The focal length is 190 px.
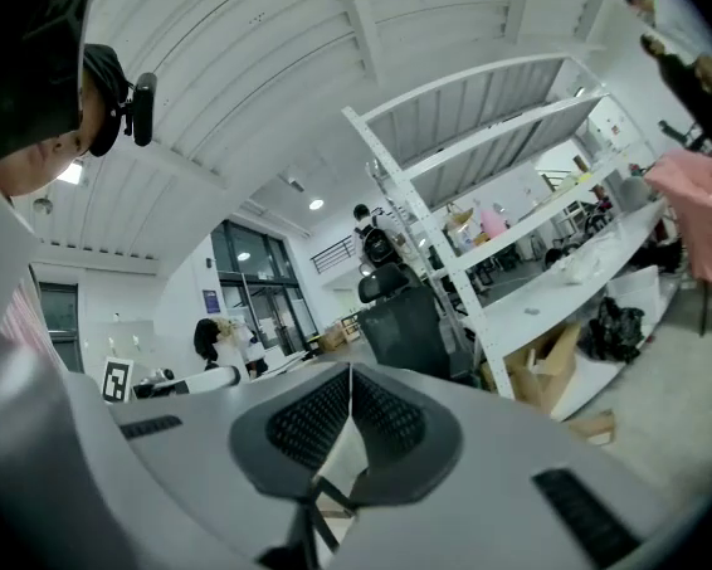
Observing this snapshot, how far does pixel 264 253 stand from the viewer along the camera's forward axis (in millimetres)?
5618

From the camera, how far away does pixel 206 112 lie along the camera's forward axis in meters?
0.888

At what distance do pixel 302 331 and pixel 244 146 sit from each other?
5.063 m

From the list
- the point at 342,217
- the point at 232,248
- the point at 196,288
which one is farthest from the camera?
the point at 342,217

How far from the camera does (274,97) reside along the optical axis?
1.071 m

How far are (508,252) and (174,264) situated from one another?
5.971m

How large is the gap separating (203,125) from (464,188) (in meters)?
2.167

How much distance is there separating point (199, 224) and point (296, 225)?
17.012 ft

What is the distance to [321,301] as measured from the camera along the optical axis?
6.922 meters

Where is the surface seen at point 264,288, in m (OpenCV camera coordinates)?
(-2.500, 0.135, 4.869)

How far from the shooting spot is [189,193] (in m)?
1.380

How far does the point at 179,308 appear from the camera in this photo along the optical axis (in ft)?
7.248

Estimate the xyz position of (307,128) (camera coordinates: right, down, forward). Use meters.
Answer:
(-0.470, -1.518, 1.450)

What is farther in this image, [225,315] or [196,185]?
[225,315]

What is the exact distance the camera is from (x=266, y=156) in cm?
153.3

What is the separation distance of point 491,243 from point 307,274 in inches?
264.31

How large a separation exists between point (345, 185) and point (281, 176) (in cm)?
243.5

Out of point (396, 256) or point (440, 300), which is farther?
point (396, 256)

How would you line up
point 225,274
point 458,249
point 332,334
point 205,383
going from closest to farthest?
point 205,383
point 458,249
point 225,274
point 332,334

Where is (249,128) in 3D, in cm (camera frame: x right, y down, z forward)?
(-97.6, -141.1, 123.8)

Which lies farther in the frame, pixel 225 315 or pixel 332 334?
pixel 332 334

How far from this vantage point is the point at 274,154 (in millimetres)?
1542

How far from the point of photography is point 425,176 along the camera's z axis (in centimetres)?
76.3
